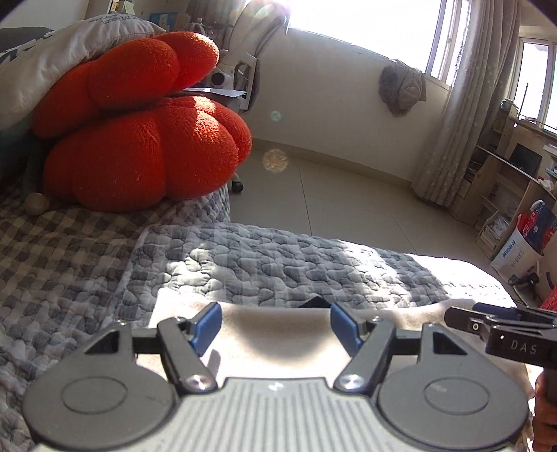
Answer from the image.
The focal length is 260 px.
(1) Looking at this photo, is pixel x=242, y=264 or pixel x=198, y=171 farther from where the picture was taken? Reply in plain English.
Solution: Pixel x=198, y=171 is farther.
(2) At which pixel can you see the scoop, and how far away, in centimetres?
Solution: I can't tell, because I don't see any scoop.
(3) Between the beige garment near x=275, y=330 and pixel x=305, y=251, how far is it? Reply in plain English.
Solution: Around 14.7 cm.
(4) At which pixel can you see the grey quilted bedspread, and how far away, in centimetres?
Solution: x=279, y=264, 27.8 cm
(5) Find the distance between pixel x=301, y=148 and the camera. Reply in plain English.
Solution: The camera is 203.8 cm from pixel x=301, y=148.
